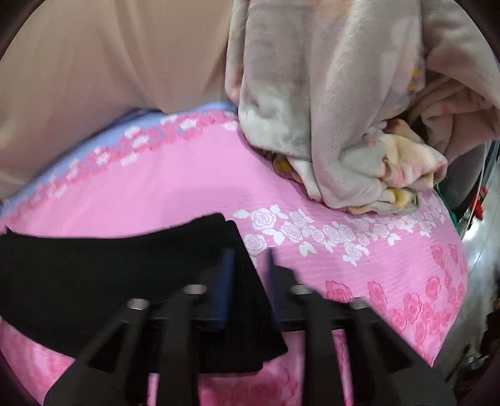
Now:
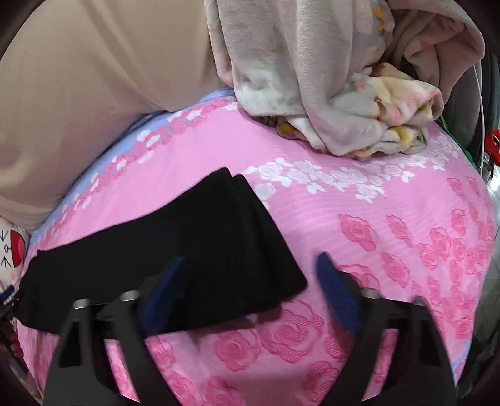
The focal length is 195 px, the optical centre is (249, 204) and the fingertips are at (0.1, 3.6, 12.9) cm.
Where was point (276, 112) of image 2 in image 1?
[279, 149]
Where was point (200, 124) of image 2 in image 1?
[194, 137]
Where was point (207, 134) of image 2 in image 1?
[200, 152]
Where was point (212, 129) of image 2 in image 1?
[206, 147]
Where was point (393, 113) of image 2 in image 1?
[397, 176]
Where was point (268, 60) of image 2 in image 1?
[284, 89]
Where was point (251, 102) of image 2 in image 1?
[254, 131]
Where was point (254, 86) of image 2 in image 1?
[261, 114]
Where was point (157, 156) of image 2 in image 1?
[142, 162]
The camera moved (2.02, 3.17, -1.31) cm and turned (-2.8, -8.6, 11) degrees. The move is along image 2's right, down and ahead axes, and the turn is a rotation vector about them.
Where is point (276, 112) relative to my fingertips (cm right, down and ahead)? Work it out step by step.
Same point in image 1: (279, 149)
Lens distortion: too large to triangulate
Depth by eye ~ 23.3 cm
Right of the camera ~ 3.5 cm
Down from the camera ~ -12.0 cm
Offset = (right, down, depth) - fingertips = (3.5, -12.0, 23.3) - (0.1, 3.6, 12.9) = (3.4, -15.6, 10.4) cm
If I closed now, would that point be between the fingertips? no
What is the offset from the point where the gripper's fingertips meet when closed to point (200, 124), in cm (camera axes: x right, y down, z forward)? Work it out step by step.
Same point in image 1: (194, 137)
Lens distortion: too large to triangulate
Depth by eye ~ 29.7 cm
Right of the camera ~ -8.1 cm
Down from the camera ~ -13.3 cm
Offset = (right, down, depth) - fingertips = (-8.1, -13.3, 29.7) - (0.1, 3.6, 12.9) = (-8.2, -16.9, 16.8) cm
If I closed now, would that point be between the fingertips? no
